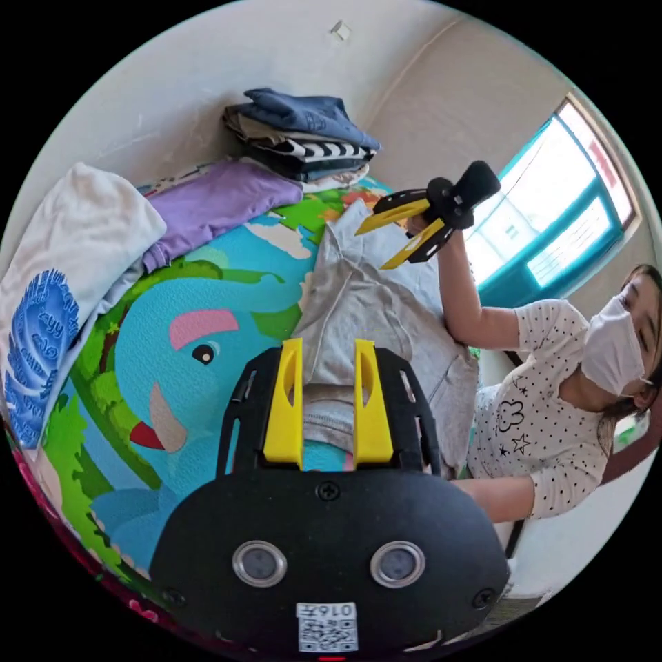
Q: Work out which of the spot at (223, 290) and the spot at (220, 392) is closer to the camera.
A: The spot at (220, 392)
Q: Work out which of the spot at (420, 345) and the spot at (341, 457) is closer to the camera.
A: The spot at (341, 457)
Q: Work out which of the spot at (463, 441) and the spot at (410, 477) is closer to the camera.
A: The spot at (410, 477)
